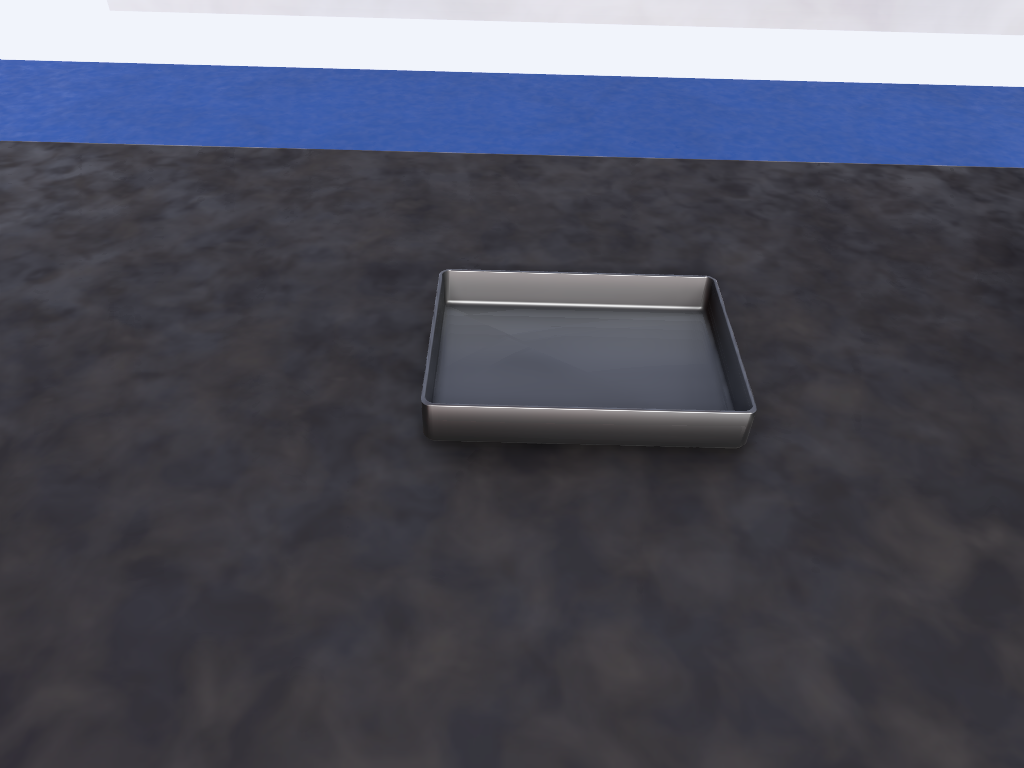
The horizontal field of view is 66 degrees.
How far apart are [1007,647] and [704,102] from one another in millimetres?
3222

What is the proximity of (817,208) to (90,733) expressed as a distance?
2.415ft

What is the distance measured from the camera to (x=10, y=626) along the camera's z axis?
0.424 meters

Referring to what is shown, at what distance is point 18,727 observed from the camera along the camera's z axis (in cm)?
38.4

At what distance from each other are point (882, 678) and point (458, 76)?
344.0 cm

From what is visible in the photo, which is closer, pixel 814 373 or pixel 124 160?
pixel 814 373

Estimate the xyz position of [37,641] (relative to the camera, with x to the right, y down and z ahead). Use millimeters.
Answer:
(-251, 136, 418)

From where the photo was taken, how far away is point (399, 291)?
0.665m

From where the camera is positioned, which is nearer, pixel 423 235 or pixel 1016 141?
pixel 423 235

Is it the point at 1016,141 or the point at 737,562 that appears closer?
the point at 737,562

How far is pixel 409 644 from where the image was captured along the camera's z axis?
16.58 inches

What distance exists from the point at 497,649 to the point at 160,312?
1.321ft

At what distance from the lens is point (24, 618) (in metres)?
0.428

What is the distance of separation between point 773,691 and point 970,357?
1.161ft

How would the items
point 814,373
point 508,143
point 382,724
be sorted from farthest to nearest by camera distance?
point 508,143, point 814,373, point 382,724

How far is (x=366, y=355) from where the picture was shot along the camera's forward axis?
601 mm

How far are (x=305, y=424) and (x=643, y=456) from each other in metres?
0.232

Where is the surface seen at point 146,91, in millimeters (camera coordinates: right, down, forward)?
(-1517, -1214, 3275)

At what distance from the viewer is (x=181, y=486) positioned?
0.500 metres

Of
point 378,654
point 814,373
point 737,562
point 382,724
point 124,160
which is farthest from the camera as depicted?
point 124,160

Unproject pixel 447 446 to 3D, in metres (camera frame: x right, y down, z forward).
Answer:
(-0.043, 0.042, 0.531)

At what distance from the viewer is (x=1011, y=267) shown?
71.3cm

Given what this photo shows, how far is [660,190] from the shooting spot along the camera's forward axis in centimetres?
80.9
